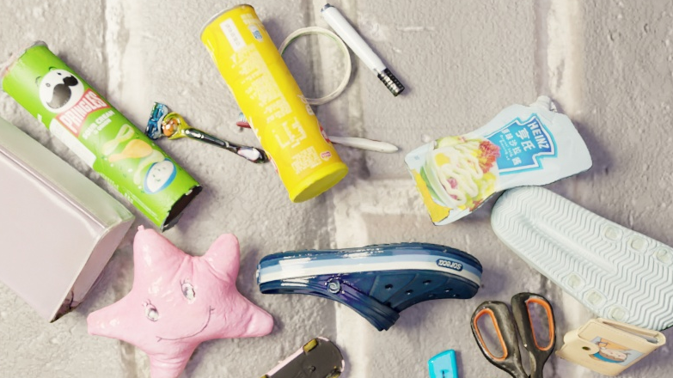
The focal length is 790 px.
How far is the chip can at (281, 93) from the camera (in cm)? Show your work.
Edge pixels: (219, 14), (323, 192)
True size across the view ≈ 22.5 cm
Size in the image = √((323 − 219)² + (192 − 14)²) = 206 px
Distance from the camera = focal length × true size ÷ size in the image = 790 × 22.5 ÷ 206 = 86.3 cm
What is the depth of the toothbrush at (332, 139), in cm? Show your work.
Edge pixels: (237, 121), (398, 151)
True size across the view ≈ 18.9 cm
Size in the image = √((398 − 237)² + (151 − 121)²) = 164 px
Distance from the camera = focal length × true size ÷ size in the image = 790 × 18.9 ÷ 164 = 91.0 cm
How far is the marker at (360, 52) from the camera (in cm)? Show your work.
Edge pixels: (323, 6), (401, 93)
True size across the view ≈ 13.3 cm
Size in the image = √((401 − 323)² + (93 − 6)²) = 117 px
Distance from the camera = focal length × true size ÷ size in the image = 790 × 13.3 ÷ 117 = 89.8 cm
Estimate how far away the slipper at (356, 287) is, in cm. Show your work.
Edge pixels: (260, 291), (481, 274)
True size across the view ≈ 24.5 cm
Size in the image = √((481 − 260)² + (291 − 274)²) = 222 px
Distance from the camera = focal length × true size ÷ size in the image = 790 × 24.5 ÷ 222 = 87.2 cm
